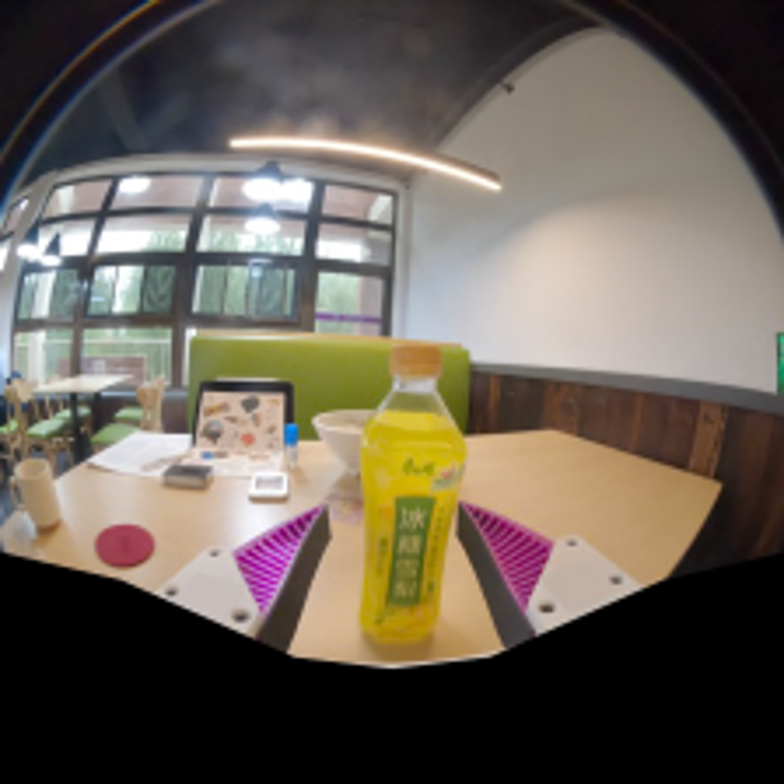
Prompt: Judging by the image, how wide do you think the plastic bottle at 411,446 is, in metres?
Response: The physical width of the plastic bottle at 411,446 comes out to 0.052 m.

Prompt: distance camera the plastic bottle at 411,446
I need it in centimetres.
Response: Seen from the camera, the plastic bottle at 411,446 lies at a depth of 15.7 cm.

